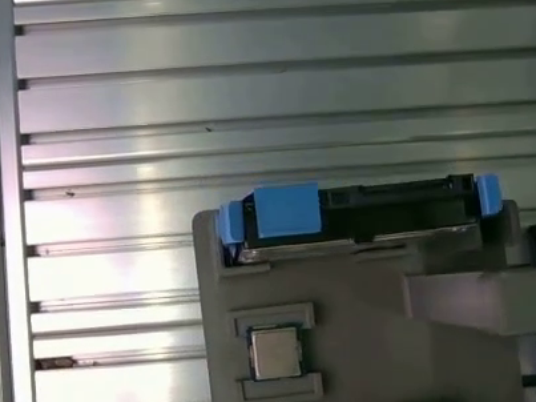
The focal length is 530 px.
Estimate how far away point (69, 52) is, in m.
0.378
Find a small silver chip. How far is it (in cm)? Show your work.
Position in the image: (274, 346)
Endpoints: (273, 328), (277, 378)
Apparent size = sqrt((277 - 273)^2 + (378 - 328)^2) = 50 px
True size: about 3.4 cm
Depth = focal length * true size / apparent size = 530 * 3.4 / 50 = 36.0 cm
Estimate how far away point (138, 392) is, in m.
0.369
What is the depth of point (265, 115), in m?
0.379
